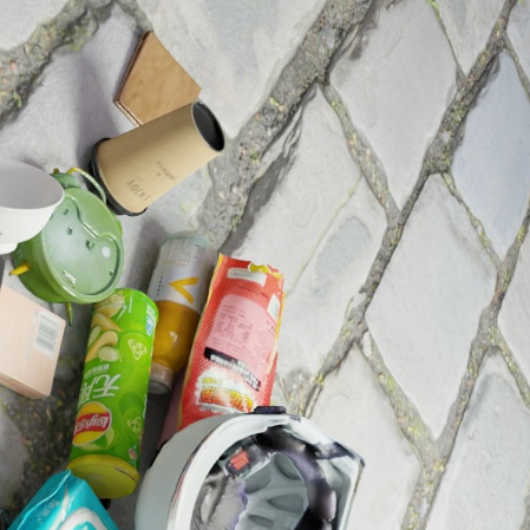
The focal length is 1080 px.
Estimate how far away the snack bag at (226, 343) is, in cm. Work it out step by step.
Edge pixels: (231, 256), (175, 431)
Real span across the view ≈ 19.9 cm
Span in pixels = sqrt((231 - 175)^2 + (431 - 256)^2) = 184 px
Depth = focal length * real span / span in pixels = 1080 * 19.9 / 184 = 116.8 cm
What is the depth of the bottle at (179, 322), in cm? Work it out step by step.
Edge pixels: (195, 232), (150, 392)
Real span across the view ≈ 18.5 cm
Span in pixels = sqrt((195 - 150)^2 + (392 - 232)^2) = 166 px
Depth = focal length * real span / span in pixels = 1080 * 18.5 / 166 = 120.4 cm
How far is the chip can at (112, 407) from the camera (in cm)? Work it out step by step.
Edge pixels: (125, 287), (101, 500)
Real span across the view ≈ 21.4 cm
Span in pixels = sqrt((125 - 101)^2 + (500 - 287)^2) = 214 px
Depth = focal length * real span / span in pixels = 1080 * 21.4 / 214 = 108.0 cm
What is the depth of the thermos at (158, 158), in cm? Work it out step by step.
Edge pixels: (102, 188), (218, 119)
Real span across the view ≈ 14.4 cm
Span in pixels = sqrt((218 - 102)^2 + (188 - 119)^2) = 135 px
Depth = focal length * real span / span in pixels = 1080 * 14.4 / 135 = 115.2 cm
